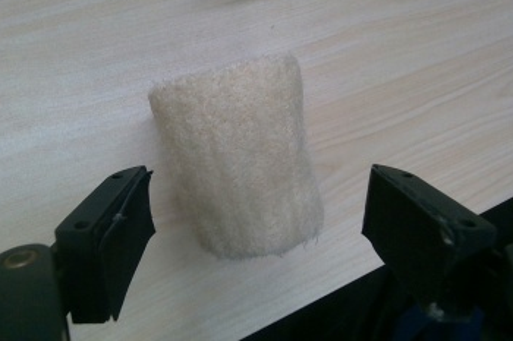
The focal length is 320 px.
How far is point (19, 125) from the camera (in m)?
0.157
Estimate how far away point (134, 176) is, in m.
0.090
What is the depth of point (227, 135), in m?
0.116
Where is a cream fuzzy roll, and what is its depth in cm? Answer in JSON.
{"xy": [227, 110], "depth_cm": 11.5}
